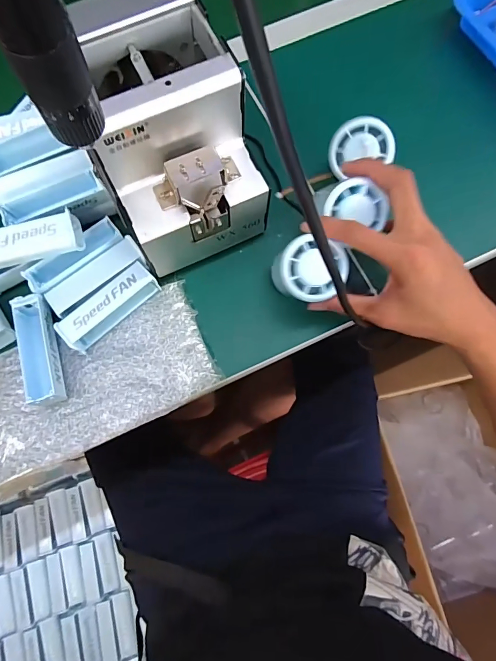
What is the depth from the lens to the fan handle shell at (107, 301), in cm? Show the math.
Edges: (64, 342), (149, 271)
True span across the line of sight ≈ 10.9 cm
Apparent span = √((149 - 64)² + (342 - 271)²) = 111 px
Focal length ≈ 370 px
Depth = focal length × true span / apparent span = 370 × 10.9 / 111 = 36.3 cm
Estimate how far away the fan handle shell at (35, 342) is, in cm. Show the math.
Edges: (30, 294), (46, 402)
True span across the line of sight ≈ 10.3 cm
Apparent span = √((46 - 30)² + (402 - 294)²) = 109 px
Depth = focal length × true span / apparent span = 370 × 10.3 / 109 = 35.0 cm
